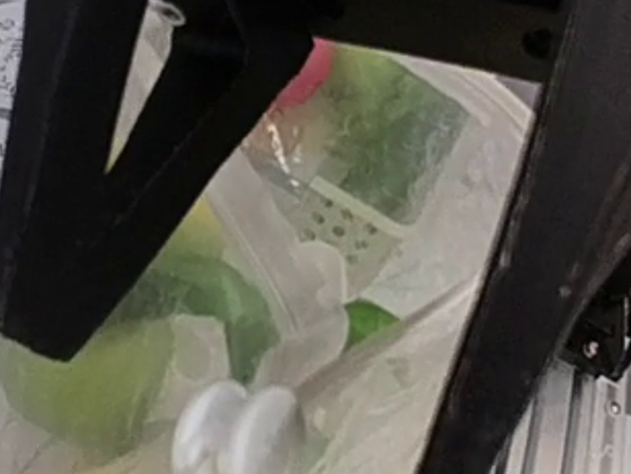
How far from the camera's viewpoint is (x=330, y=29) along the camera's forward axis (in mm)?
125

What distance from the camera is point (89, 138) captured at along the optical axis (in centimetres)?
8.0

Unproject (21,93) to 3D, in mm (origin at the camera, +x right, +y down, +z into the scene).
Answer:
(-34, -16, 74)

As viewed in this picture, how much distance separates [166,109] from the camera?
10.5 cm

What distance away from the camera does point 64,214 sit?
79mm

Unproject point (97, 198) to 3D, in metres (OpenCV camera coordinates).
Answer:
(-0.027, -0.005, 0.084)

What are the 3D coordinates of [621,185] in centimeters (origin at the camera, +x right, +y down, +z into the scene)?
(2.5, -0.4, 5.4)

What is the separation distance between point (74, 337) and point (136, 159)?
2.8cm

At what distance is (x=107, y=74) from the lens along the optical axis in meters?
0.079

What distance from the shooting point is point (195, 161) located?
0.105 m

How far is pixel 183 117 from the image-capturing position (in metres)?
0.104

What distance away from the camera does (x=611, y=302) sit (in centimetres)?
51.2

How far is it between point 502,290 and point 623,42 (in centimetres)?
2.3

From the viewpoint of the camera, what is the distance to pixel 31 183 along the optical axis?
74 mm

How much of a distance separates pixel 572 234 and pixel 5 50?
0.513 m

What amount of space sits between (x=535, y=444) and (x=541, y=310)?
0.403 m
